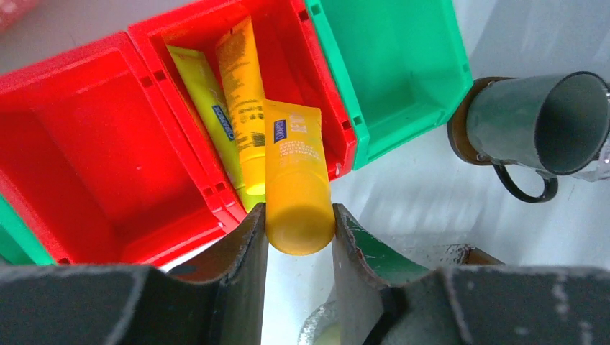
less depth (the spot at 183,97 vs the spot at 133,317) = spot at 133,317
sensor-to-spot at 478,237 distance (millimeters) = 418
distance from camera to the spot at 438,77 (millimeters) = 301
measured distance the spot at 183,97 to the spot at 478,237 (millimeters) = 403
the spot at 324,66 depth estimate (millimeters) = 241
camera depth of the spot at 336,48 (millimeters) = 238
